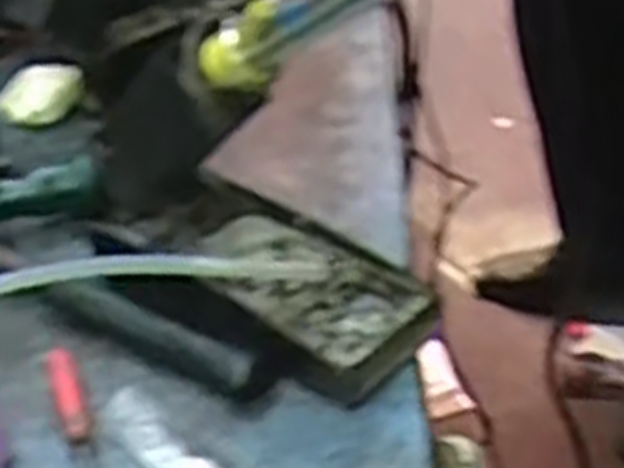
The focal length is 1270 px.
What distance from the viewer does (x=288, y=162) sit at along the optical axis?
703mm

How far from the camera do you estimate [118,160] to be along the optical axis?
58.1 cm

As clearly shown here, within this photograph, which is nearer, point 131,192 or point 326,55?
point 131,192

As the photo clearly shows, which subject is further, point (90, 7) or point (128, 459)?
point (90, 7)

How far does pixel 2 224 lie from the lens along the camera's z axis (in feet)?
2.163

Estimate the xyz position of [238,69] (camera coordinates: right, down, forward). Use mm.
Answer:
(-29, -65, 507)

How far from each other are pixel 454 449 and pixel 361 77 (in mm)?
305

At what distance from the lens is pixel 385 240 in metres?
0.649

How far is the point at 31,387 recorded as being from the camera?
559 mm

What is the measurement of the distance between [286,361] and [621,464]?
1.120m

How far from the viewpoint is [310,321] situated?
57.4 centimetres

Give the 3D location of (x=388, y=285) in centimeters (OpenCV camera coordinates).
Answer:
(3.5, 2.3, 57.4)

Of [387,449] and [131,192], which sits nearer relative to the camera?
[387,449]

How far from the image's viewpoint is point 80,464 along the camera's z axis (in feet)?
1.691

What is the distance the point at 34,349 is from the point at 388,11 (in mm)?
393

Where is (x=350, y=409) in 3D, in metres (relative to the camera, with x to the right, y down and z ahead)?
(0.016, 0.074, 0.530)

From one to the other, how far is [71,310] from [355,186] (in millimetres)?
168

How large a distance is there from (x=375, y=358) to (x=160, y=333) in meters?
0.096

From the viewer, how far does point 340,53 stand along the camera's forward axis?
0.798 m

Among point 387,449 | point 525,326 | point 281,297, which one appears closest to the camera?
point 387,449

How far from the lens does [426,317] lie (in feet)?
1.851

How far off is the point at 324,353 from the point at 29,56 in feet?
1.168

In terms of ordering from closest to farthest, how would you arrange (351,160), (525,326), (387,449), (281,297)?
(387,449) → (281,297) → (351,160) → (525,326)
